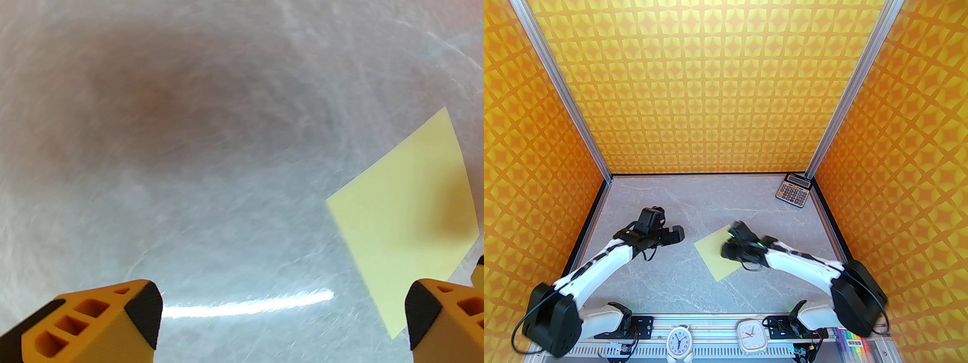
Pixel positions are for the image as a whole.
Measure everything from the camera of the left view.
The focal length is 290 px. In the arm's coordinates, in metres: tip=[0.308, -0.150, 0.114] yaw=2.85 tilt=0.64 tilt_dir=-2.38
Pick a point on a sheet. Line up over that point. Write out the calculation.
Sheet: pixel (407, 206)
Spot straight below the gripper: (206, 231)
Offset right in the picture ≈ 0.191 m
Offset up in the picture ≈ 0.007 m
Picture right, in the arm's axes = (cos(yaw), sin(yaw)) = (cos(2.85), sin(2.85)) = (-0.958, 0.287)
Picture up, in the arm's axes = (-sin(yaw), cos(yaw)) = (-0.287, -0.958)
Move = offset right × picture right + offset up × picture up = 0.191 × (-0.958, 0.287) + 0.007 × (-0.287, -0.958) = (-0.185, 0.048) m
New position = tip + move = (0.308, -0.150) + (-0.185, 0.048) = (0.123, -0.102) m
Distance to move = √((-0.185)² + 0.048²) = 0.191 m
Lined up already (within 0.02 m)? 0.191 ≥ 0.02, so no
